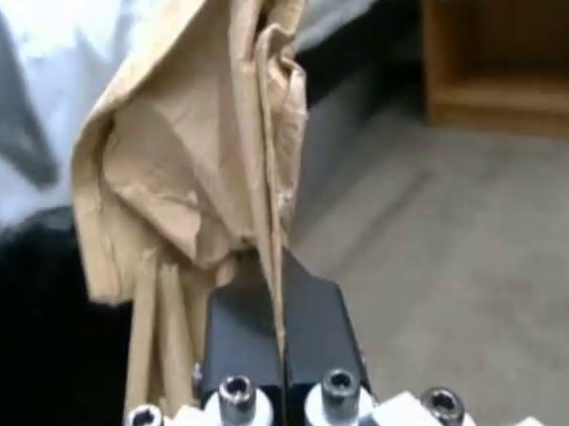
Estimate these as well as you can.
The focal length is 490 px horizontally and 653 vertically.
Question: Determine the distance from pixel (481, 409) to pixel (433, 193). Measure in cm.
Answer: 51.5

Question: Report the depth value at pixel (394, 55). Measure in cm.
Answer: 170.3

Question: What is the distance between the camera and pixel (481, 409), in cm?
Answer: 69.9

